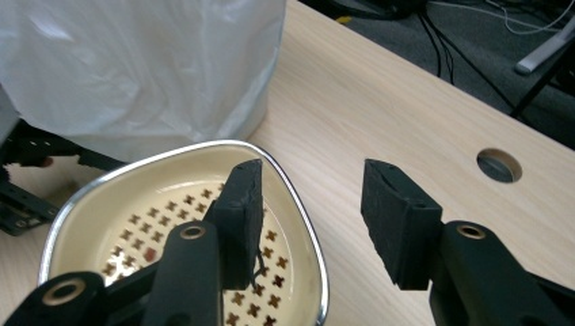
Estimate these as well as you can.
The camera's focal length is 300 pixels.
(1) Compute the depth of the perforated insert near 162,209 in camera coordinates. Reply in plain English.
Solution: The camera is 19.9 cm from the perforated insert near 162,209.
(2) Estimate the true distance between the surface at 510,78 and the perforated insert near 162,209. Reply in plain English.
Solution: About 165.8 cm.
(3) The surface at 464,110 is it farther from camera than the surface at 341,303? Answer yes or no.
Solution: Yes
(4) depth of the surface at 170,141
Reply in plain English.
Solution: It's roughly 24.6 cm from the lens.
(5) Estimate the distance from the camera to the surface at 362,160. Reply in plain English.
Solution: Its depth is about 34.7 cm.
(6) For this image, determine the depth of the surface at 372,76. Reply in plain English.
Solution: It's roughly 42.9 cm from the lens.
